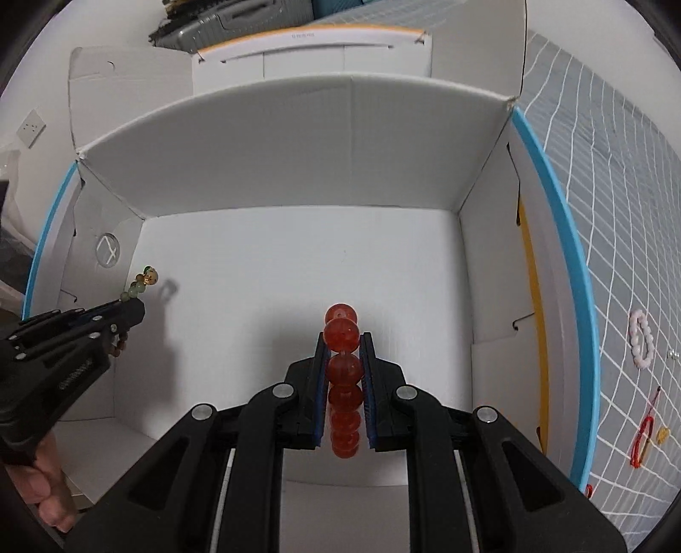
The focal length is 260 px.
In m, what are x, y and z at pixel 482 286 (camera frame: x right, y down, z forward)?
(0.093, 0.006, 0.164)

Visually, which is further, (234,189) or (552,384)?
(234,189)

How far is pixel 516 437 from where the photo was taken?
49 millimetres

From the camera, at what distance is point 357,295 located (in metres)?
0.190

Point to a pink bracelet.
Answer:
(642, 343)

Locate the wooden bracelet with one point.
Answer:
(143, 283)

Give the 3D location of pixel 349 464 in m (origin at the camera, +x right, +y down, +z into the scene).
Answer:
(0.001, 0.130, 0.149)

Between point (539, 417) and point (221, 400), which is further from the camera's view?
point (221, 400)

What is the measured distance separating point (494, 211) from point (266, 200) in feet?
0.580

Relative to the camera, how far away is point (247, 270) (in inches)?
7.90

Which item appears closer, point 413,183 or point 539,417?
point 539,417

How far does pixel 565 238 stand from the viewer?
7.9 cm

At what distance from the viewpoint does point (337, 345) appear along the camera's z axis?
0.101 m

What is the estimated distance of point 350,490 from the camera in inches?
5.56

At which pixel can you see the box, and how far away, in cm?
[298,264], 20.0 cm

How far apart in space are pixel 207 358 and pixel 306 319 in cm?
8.7

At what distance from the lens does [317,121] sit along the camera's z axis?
134mm

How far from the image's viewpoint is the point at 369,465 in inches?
5.82

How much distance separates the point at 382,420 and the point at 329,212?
0.584 feet

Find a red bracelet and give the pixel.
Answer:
(344, 374)

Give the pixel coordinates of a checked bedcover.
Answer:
(617, 192)

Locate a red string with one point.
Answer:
(645, 438)

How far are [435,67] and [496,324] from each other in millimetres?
313
